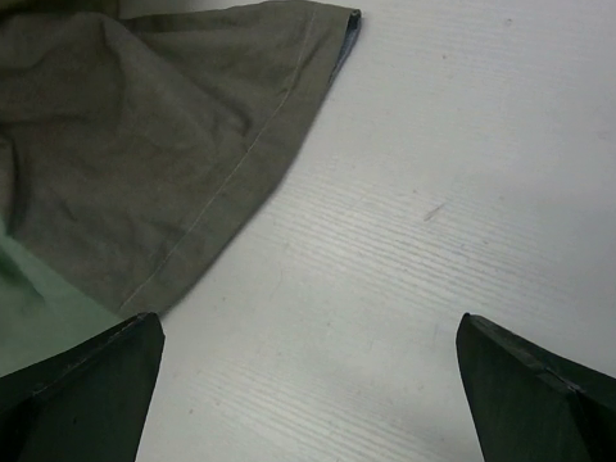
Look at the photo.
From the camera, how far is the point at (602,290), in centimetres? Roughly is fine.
Its depth is about 25 centimetres.
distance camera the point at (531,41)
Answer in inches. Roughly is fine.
Somewhere near 11 inches.
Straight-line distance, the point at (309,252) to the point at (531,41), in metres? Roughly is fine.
Looks like 0.17 metres.
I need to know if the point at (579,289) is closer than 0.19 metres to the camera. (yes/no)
no
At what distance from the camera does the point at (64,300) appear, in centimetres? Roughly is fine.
Maybe 36 centimetres.
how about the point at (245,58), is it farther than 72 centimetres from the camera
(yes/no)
no
